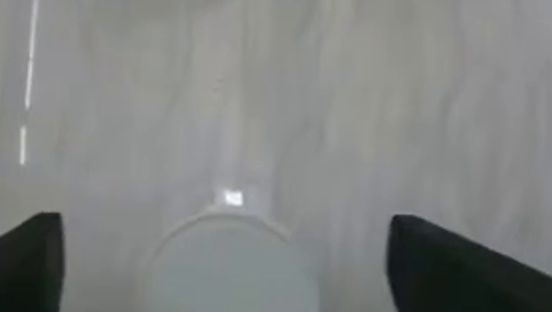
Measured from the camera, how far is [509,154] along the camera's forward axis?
0.569 feet

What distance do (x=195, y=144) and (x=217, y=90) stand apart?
0.050ft

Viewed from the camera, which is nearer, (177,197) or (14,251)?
(14,251)

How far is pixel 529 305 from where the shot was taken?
0.078 meters

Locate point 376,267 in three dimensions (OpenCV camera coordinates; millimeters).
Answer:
(23, 27, 162)

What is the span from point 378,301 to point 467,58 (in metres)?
0.067

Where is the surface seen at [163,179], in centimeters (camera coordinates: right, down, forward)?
(-2.8, 0.6, 15.7)

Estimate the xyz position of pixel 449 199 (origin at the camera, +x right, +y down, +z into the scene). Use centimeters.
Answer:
(4.2, 1.1, 16.8)

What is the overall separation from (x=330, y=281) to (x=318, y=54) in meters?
0.057

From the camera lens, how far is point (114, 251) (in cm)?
15.2

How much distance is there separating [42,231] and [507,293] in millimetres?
63

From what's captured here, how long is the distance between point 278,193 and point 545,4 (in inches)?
3.52

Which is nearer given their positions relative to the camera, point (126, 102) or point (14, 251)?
point (14, 251)

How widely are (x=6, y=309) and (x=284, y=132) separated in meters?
0.099

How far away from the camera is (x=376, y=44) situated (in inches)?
6.82

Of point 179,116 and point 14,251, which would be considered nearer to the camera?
point 14,251

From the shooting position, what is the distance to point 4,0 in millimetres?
159

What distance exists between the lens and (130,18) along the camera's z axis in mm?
163

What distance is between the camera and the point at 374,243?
163 mm

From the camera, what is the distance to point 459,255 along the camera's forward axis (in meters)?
0.093

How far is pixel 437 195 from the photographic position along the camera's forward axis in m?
0.168
